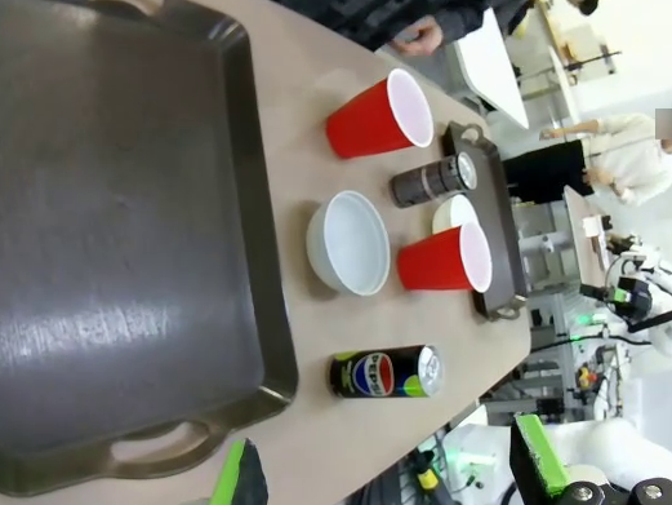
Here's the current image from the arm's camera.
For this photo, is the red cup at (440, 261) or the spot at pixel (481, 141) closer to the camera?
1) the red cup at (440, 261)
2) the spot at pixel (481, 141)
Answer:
1
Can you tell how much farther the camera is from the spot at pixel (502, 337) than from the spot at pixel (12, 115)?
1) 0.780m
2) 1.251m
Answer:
1
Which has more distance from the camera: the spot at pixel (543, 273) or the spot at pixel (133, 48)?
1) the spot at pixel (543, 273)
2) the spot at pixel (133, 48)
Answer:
1
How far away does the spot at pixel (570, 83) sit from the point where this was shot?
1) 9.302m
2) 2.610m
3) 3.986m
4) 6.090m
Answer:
3
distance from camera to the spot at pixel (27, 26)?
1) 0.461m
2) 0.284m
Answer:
2
